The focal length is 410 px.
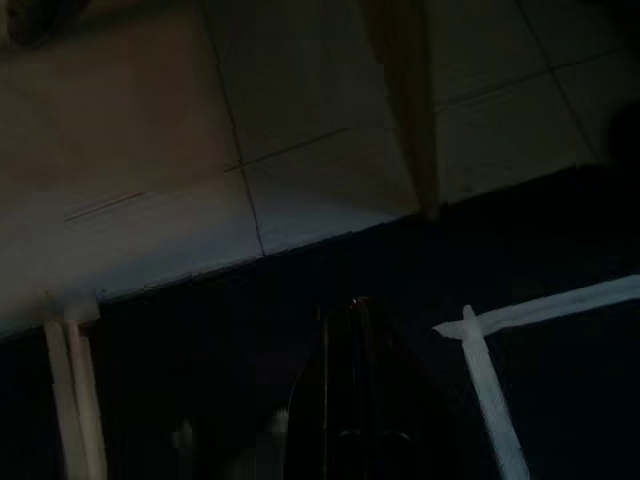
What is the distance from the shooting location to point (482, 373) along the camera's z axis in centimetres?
40.9

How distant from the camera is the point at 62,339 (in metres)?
0.499

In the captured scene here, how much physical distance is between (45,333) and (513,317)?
548 millimetres

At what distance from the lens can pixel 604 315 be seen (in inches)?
15.89

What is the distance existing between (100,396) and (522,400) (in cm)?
46.6

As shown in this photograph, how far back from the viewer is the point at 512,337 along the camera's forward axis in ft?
1.346

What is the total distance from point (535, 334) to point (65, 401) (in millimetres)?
536

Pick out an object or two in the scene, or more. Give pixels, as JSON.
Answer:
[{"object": "black mat", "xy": [201, 360]}]

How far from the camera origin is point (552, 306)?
0.411 meters

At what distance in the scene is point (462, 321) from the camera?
0.420 meters

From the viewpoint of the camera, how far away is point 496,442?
398mm

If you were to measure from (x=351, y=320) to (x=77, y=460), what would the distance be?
53.2 cm

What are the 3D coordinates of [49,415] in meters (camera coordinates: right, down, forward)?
(-0.324, 0.215, 0.486)

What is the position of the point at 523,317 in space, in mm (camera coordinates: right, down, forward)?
(207, 83, 412)

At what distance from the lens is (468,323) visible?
1.374ft
